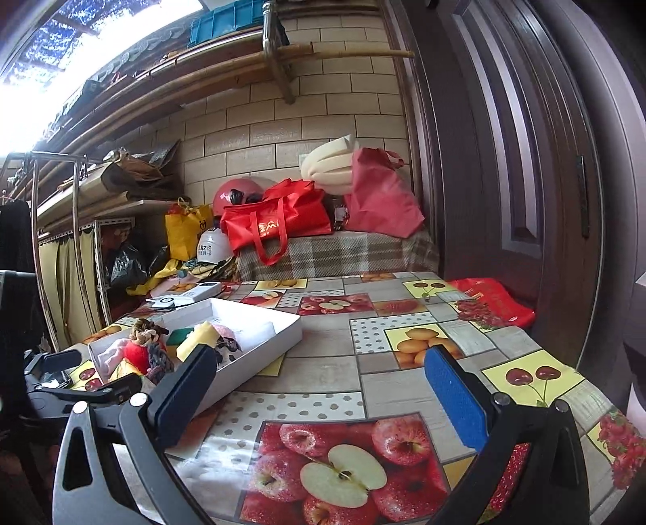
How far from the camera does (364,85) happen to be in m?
1.03

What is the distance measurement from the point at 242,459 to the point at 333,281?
593mm

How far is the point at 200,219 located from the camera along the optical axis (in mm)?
1053

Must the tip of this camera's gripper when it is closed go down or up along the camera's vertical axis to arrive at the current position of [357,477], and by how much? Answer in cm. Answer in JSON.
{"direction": "down", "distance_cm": 12.6}

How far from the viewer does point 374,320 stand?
45.1cm

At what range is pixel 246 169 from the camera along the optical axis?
1.16m

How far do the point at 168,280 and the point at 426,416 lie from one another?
1132 mm

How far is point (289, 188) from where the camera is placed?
0.90 metres

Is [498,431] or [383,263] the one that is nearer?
[498,431]

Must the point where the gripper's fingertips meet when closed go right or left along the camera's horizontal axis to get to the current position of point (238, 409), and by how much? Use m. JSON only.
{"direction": "left", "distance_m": 0.092}

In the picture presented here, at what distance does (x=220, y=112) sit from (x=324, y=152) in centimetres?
75.4

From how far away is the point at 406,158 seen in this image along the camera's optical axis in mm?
1088

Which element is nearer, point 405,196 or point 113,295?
point 405,196

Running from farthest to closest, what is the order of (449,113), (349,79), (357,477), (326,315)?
1. (349,79)
2. (449,113)
3. (326,315)
4. (357,477)

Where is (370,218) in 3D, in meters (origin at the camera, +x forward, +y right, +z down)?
(0.829, 0.171, -0.188)

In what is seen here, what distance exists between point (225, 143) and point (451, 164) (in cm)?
109.4

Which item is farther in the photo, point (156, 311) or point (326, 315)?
point (156, 311)

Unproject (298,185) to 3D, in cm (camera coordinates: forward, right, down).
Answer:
(88.8, -7.9, -32.9)

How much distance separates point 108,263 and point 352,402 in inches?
50.39

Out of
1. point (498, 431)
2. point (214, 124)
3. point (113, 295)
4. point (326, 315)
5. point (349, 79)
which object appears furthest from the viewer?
point (214, 124)

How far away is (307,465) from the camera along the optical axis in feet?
0.54

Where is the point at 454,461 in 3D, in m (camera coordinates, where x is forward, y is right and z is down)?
(0.140, 0.113, 0.157)

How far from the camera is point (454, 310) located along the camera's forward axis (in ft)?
1.43

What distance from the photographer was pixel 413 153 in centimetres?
92.9

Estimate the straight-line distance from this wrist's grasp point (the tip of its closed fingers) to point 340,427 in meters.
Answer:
0.14

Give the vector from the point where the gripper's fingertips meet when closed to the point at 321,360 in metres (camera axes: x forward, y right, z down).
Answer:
(0.209, 0.000, 0.086)

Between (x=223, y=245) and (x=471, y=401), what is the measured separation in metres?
1.07
